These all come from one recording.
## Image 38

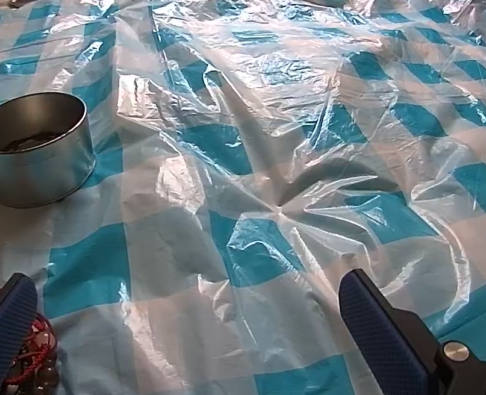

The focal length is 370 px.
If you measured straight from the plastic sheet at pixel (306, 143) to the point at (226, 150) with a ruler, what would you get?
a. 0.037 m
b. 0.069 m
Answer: b
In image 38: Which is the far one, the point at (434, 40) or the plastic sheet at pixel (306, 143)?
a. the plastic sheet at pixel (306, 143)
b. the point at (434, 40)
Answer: b
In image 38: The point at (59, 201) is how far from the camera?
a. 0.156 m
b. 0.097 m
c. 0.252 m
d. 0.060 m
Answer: c
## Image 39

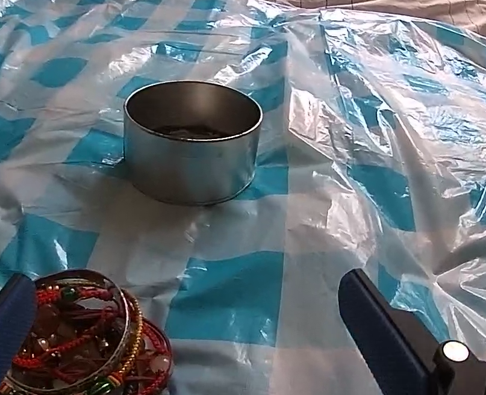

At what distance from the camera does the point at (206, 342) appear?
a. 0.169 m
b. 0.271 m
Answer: a
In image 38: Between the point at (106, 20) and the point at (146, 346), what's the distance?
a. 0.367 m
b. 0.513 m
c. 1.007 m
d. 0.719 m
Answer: b
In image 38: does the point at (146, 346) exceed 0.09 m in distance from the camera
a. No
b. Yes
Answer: b
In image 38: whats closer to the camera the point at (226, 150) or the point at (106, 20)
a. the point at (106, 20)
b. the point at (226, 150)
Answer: b
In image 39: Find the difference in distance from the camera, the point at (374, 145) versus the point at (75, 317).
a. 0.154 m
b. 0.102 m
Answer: a
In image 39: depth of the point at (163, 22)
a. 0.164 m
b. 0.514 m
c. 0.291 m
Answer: b
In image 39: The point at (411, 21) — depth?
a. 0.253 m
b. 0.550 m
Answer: b
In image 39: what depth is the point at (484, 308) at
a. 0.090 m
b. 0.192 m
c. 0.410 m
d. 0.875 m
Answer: b
